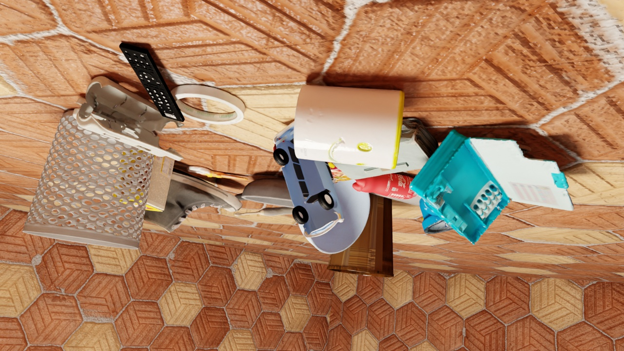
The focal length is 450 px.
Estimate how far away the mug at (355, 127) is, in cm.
47.5
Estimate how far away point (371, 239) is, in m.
0.84
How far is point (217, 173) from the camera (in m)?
0.91
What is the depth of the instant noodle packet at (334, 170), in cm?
68.8
